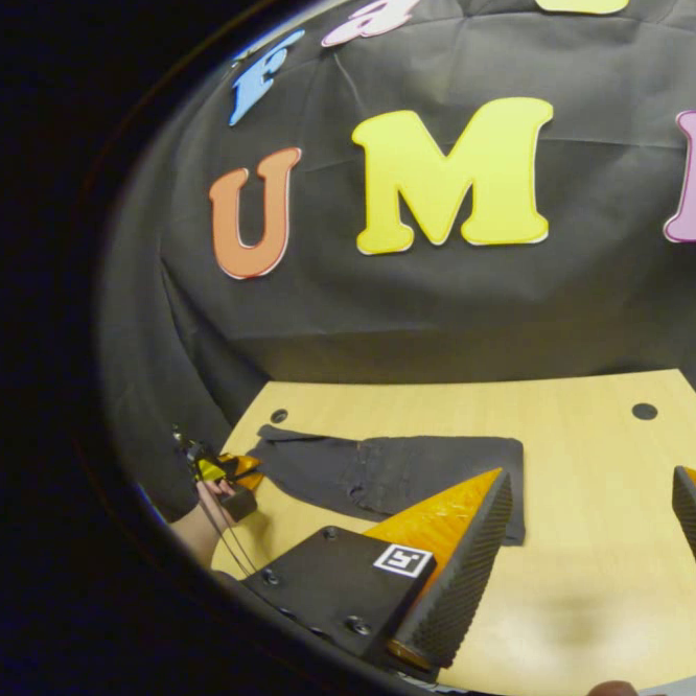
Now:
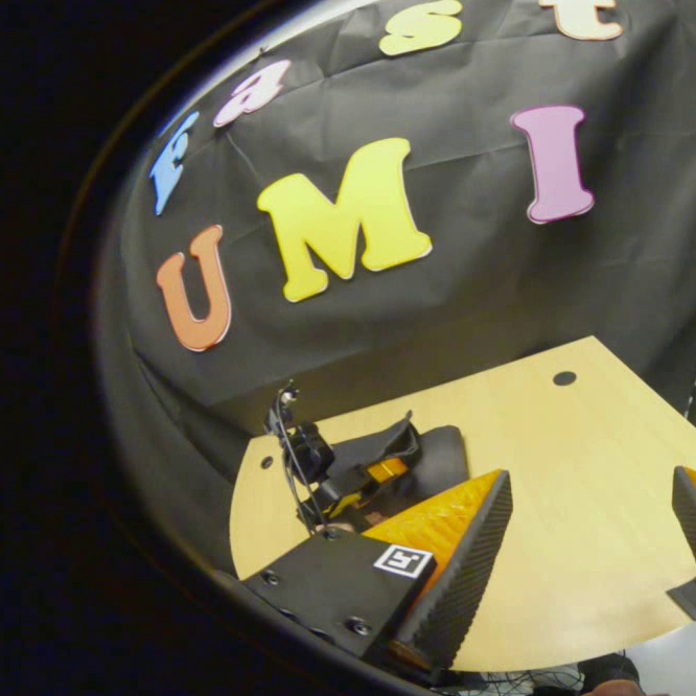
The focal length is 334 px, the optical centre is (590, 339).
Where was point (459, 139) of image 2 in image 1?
[608, 122]
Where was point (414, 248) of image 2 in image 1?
[526, 230]
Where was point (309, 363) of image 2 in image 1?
[365, 325]
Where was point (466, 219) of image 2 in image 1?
[594, 215]
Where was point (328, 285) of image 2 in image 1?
[412, 246]
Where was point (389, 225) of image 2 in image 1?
[504, 196]
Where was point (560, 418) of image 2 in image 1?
[632, 454]
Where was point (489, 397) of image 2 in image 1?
[560, 414]
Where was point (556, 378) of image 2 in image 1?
[635, 409]
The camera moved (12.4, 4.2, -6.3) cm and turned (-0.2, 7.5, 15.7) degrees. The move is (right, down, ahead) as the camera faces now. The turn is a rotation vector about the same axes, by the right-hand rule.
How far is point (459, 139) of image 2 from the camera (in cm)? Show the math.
In image 1: (608, 122)
Lens distortion: too large to triangulate
Depth ~ 52.8 cm
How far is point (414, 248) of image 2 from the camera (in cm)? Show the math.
In image 1: (526, 230)
Lens distortion: too large to triangulate
Depth ~ 58.8 cm
